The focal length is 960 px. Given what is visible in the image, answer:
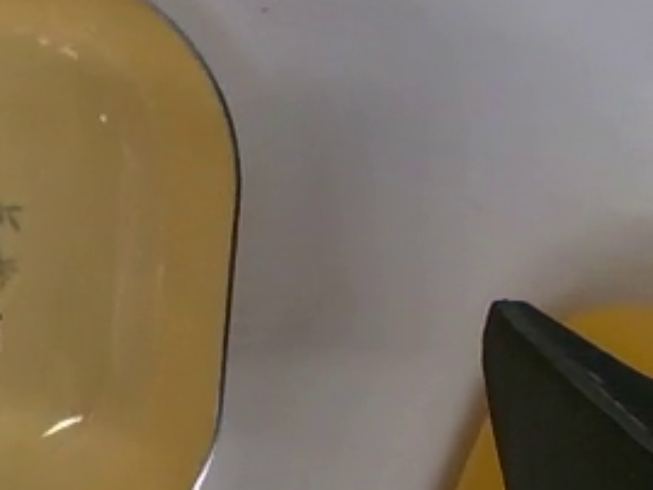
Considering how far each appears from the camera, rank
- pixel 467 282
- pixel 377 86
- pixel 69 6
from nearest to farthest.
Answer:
1. pixel 69 6
2. pixel 377 86
3. pixel 467 282

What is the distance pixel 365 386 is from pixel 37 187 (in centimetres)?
10.4

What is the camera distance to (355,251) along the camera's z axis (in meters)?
0.25

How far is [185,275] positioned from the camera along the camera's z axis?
23.5 cm

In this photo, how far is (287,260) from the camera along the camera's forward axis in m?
0.25

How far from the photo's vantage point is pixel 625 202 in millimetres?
277

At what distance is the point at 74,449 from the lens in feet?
0.78

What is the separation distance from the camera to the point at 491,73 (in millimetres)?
253

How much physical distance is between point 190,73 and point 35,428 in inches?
3.76

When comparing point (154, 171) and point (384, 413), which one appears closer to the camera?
point (154, 171)

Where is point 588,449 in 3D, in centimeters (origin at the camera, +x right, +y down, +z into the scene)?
(2.7, 2.1, 10.2)

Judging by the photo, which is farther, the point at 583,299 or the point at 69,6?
the point at 583,299

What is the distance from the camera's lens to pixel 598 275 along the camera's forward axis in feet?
0.92

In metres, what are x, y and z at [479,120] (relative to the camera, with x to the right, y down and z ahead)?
(0.040, -0.033, 0.255)

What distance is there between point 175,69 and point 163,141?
1.8cm

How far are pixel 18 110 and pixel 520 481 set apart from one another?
0.14 meters

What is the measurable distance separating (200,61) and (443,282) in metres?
0.09

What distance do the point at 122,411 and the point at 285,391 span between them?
0.04 m

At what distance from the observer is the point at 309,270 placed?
9.81 inches

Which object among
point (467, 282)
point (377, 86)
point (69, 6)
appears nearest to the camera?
point (69, 6)

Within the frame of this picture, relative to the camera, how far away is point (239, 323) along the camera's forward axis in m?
0.25

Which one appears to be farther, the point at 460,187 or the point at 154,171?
the point at 460,187

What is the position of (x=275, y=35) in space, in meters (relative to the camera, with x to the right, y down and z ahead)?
(-0.013, -0.051, 0.230)
